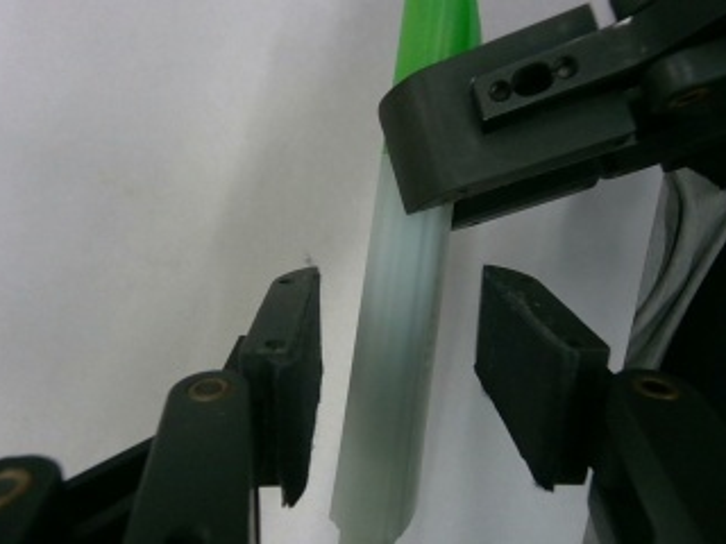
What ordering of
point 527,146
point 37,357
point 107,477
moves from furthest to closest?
point 37,357
point 527,146
point 107,477

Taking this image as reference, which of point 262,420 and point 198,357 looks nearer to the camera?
point 262,420

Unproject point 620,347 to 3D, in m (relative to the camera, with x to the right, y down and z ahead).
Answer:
(0.093, 0.028, 0.178)

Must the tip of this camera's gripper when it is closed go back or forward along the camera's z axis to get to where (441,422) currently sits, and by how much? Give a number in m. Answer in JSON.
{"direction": "forward", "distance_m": 0.057}

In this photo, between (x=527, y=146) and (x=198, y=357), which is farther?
(x=198, y=357)

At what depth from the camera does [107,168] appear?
0.177m

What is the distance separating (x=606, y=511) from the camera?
2.64 inches

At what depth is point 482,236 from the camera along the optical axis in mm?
181

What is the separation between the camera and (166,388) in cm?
16.8

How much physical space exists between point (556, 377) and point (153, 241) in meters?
0.148

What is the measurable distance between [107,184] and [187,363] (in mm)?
71

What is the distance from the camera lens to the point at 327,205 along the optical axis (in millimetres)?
180

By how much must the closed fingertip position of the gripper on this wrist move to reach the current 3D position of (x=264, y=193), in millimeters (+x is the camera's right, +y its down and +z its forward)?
(-45, -36, 66)

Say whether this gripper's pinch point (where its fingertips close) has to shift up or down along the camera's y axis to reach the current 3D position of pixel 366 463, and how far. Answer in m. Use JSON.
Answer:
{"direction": "down", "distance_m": 0.031}

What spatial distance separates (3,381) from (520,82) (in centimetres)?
18.4

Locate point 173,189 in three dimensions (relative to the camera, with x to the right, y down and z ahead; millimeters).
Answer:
(-69, -30, 178)

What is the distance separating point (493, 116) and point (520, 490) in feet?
0.452

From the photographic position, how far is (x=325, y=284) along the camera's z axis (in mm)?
176

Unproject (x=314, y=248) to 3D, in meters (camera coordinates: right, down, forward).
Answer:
(-0.018, -0.009, 0.177)

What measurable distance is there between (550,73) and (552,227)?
0.366 feet

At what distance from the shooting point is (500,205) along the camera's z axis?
11.5 cm

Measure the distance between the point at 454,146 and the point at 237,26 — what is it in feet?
0.461

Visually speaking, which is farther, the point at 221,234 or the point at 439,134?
the point at 221,234

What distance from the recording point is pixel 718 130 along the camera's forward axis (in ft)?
0.333

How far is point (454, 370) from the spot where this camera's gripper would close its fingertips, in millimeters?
70

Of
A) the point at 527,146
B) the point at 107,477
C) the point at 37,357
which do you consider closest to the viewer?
the point at 107,477

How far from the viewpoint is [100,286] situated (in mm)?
171
